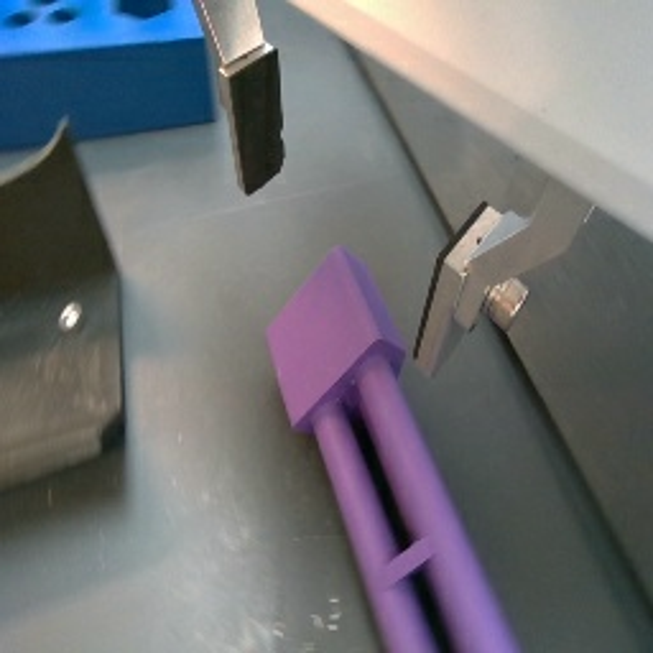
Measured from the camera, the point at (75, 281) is 8.7 inches away.
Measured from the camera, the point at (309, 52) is 14.7 inches away.
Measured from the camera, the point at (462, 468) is 7.6 inches away.
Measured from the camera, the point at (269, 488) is 7.2 inches away.
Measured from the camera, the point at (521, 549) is 7.0 inches away.
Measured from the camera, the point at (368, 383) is 6.4 inches away.
